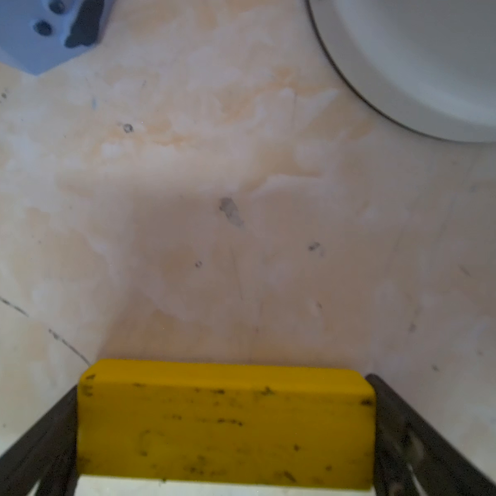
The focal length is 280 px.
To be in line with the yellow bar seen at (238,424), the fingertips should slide 6 millimeters right.
